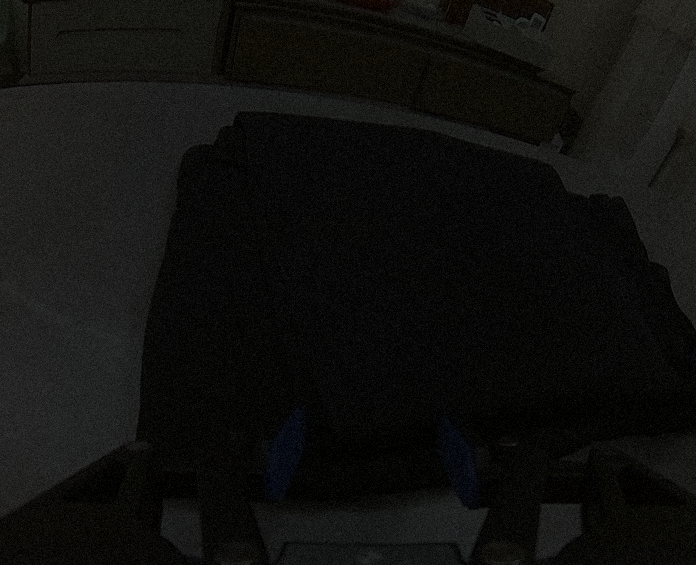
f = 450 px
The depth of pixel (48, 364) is 164 millimeters.
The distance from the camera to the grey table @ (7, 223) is 219 millimeters.
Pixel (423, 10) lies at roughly 1357 millimeters from the camera.
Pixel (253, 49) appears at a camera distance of 1160 millimeters.
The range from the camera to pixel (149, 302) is 205 millimeters.
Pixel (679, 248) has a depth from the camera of 454 millimeters.
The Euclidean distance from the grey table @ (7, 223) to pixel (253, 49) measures 1134 millimeters.
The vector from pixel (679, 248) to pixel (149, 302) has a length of 566 millimeters.
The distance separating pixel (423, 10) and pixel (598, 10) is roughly 857 millimeters.
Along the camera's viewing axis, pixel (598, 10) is 1481 millimeters out.
